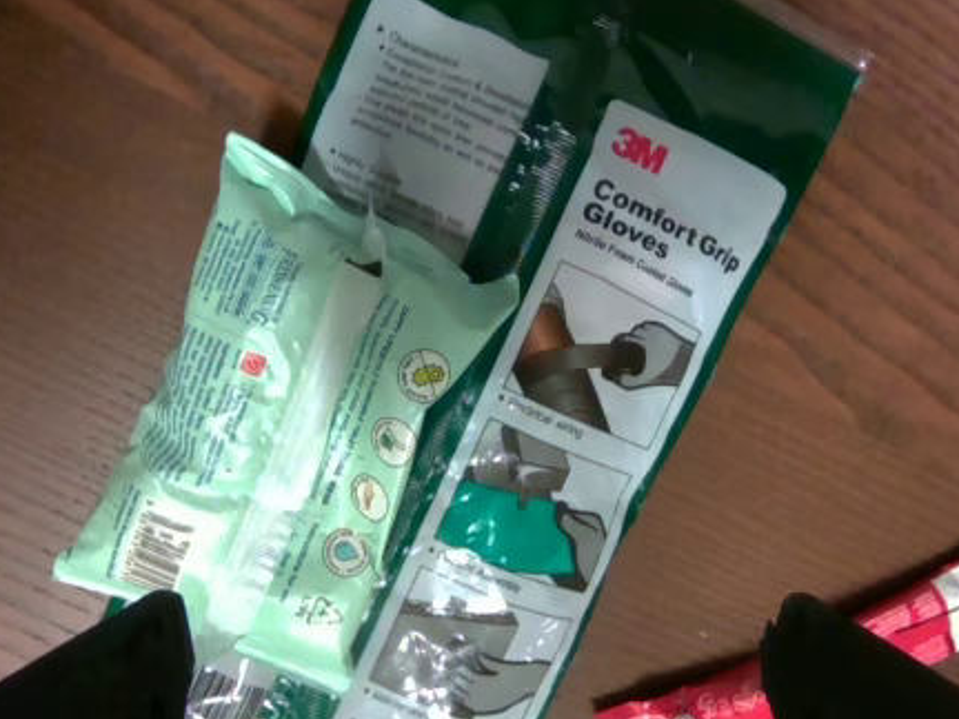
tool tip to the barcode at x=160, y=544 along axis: 7 centimetres
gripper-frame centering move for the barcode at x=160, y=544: left by 8 centimetres, down by 5 centimetres
